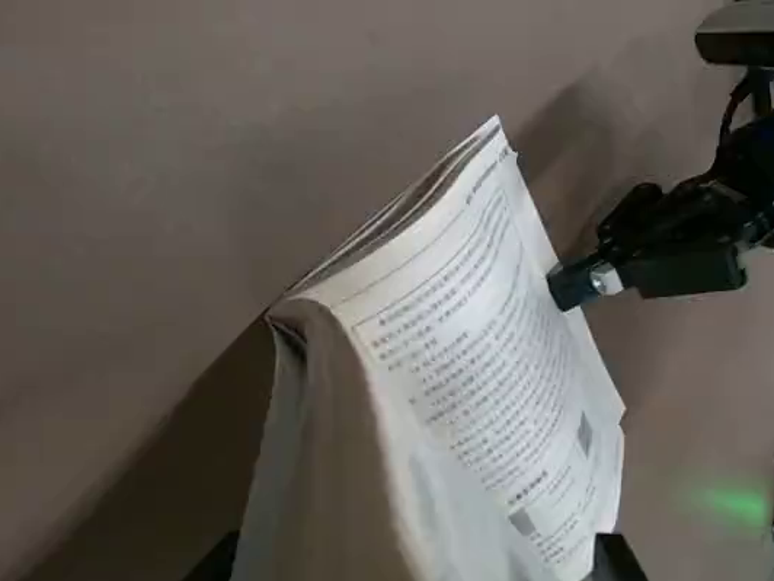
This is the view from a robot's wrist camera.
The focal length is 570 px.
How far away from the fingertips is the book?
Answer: 16 mm, roughly.
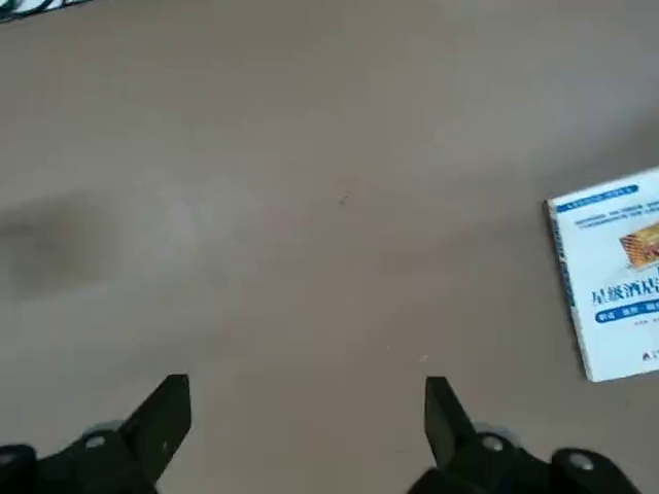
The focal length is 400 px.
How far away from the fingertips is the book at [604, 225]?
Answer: 447 mm, roughly.
